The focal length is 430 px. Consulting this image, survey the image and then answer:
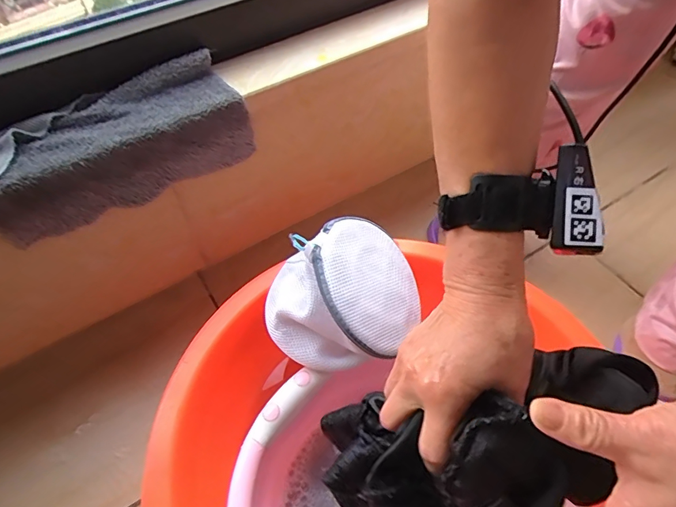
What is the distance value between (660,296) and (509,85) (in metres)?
0.50

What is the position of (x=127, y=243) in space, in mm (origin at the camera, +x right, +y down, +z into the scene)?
(-306, -14, 612)

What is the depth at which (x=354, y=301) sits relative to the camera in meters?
0.46

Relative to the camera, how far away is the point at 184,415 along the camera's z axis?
1.579 ft

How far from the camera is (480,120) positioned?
275 millimetres

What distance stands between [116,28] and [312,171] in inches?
13.33

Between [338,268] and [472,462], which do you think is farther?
[338,268]

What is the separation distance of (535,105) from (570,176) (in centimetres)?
5.0

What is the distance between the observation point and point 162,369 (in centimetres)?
65.1

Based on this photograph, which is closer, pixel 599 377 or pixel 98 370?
pixel 599 377

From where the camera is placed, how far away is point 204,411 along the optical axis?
1.671ft

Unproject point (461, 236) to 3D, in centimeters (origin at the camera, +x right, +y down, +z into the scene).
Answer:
(8.3, -1.1, 29.6)

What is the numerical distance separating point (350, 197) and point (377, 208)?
0.187 feet

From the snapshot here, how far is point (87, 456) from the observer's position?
22.68 inches

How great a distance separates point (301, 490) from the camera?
0.51 metres

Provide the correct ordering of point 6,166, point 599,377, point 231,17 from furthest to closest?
point 231,17, point 6,166, point 599,377

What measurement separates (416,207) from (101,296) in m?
0.56

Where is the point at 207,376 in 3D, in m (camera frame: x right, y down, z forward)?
(-0.158, 0.148, 0.512)

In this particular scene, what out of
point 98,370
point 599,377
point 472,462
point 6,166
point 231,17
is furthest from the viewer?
point 98,370

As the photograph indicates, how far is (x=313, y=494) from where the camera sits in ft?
1.67

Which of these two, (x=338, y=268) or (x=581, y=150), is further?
(x=338, y=268)

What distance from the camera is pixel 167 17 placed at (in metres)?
0.52

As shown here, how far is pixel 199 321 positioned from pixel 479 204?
1.737 ft
